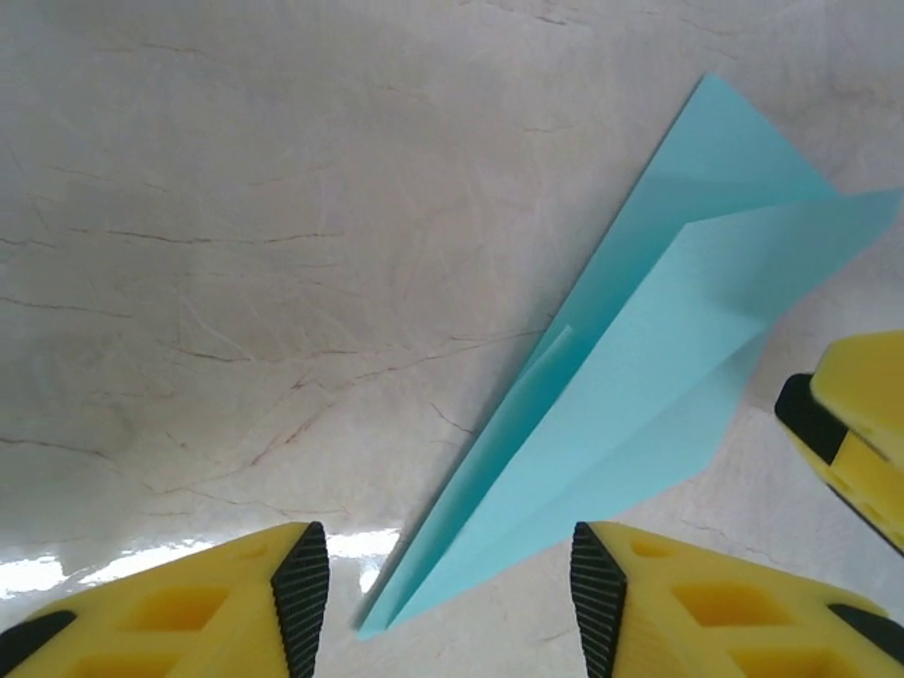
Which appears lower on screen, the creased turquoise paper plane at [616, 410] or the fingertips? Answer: the fingertips
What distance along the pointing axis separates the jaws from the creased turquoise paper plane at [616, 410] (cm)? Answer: 6.1
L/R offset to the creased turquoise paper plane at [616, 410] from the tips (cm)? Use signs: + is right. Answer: 4.7
